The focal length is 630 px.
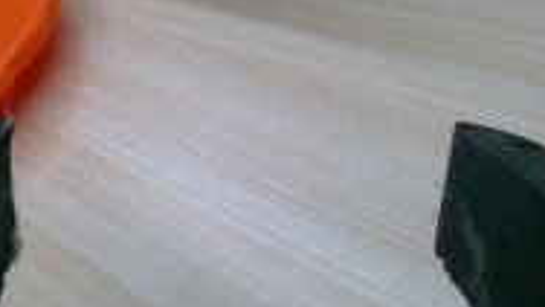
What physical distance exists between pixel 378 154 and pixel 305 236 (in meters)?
0.030

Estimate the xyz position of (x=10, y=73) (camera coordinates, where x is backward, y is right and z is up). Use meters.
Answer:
(-0.183, -0.081, 0.024)

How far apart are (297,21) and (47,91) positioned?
0.086 metres

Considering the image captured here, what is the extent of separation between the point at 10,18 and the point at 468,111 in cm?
15.4

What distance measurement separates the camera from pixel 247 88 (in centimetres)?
19.1

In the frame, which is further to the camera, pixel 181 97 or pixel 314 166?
pixel 181 97

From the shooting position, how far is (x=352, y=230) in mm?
158

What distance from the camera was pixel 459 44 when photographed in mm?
191

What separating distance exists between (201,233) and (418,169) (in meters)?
0.057

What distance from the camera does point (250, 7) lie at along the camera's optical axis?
0.702ft

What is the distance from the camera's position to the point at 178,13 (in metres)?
0.218

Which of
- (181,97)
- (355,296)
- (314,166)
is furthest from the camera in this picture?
(181,97)

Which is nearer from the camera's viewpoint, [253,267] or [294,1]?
[253,267]

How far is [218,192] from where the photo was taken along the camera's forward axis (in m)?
0.169

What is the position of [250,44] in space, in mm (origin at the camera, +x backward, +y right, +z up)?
(-203, -7, 35)

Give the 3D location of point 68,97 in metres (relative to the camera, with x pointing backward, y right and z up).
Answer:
(-0.199, -0.067, 0.018)

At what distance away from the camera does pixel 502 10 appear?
196 millimetres

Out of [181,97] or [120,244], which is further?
[181,97]

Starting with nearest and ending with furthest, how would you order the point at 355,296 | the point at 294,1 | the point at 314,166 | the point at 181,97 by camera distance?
the point at 355,296, the point at 314,166, the point at 181,97, the point at 294,1

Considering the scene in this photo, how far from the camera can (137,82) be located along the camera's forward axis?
20.0 cm

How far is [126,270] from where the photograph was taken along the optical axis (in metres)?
0.157

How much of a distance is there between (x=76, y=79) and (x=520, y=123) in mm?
132

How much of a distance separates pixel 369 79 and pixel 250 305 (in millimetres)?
76
